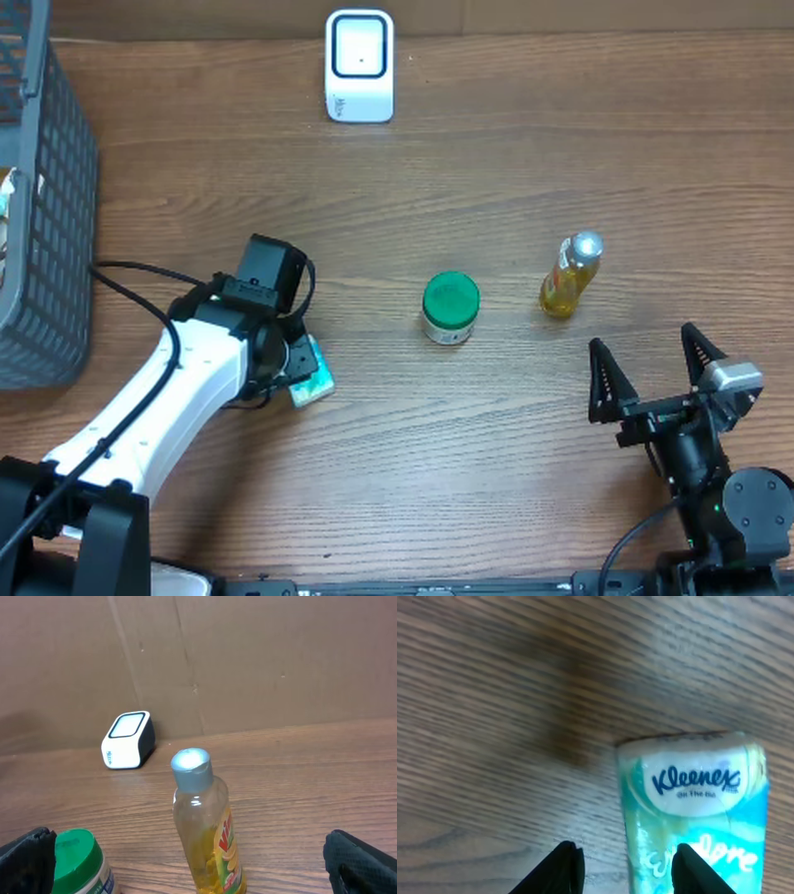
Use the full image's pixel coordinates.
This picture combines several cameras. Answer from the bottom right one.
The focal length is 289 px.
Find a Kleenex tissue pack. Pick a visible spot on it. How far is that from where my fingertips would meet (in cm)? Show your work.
Where the fingertips would meet: at (622, 857), depth: about 9.5 cm
Kleenex tissue pack: at (696, 804), depth: about 10.3 cm
Forward = object depth - fingertip depth = 10.3 - 9.5 = 0.8 cm
Right of the fingertips: about 2.6 cm
Down from the fingertips: about -1.6 cm
Total distance = sqrt(forward^2 + right^2 + down^2) = sqrt(0.8^2 + 2.6^2 + (-1.6)^2) = 3.2 cm
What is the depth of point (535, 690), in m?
0.113
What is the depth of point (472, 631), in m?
0.106
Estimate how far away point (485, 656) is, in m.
0.109
